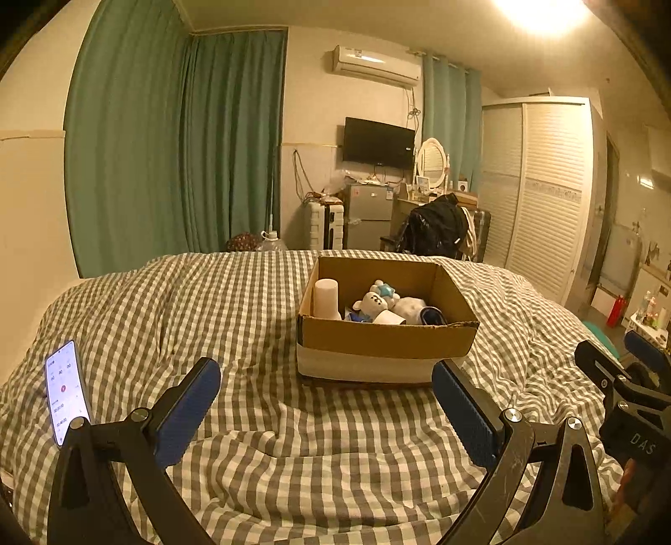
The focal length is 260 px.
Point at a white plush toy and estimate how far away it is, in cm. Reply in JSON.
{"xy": [381, 288], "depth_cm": 40.9}
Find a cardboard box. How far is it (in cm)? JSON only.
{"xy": [331, 349], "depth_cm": 28.3}
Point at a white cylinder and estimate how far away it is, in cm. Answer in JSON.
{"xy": [325, 292], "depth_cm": 35.8}
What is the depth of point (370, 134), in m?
2.071
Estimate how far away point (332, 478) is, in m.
0.184
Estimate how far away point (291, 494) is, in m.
0.162
